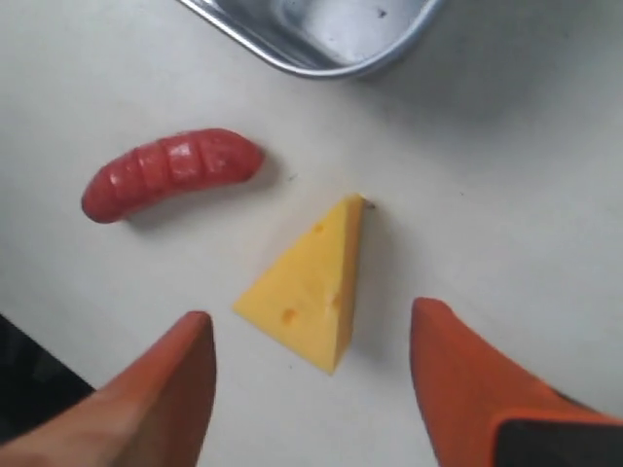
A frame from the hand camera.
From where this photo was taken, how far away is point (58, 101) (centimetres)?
26.3 cm.
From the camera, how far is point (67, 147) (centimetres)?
26.2 cm.
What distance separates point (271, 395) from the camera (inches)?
9.3 in.
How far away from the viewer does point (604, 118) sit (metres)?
0.189 m.
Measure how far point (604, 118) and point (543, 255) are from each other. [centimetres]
5.8 cm.
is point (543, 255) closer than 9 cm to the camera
Nope.
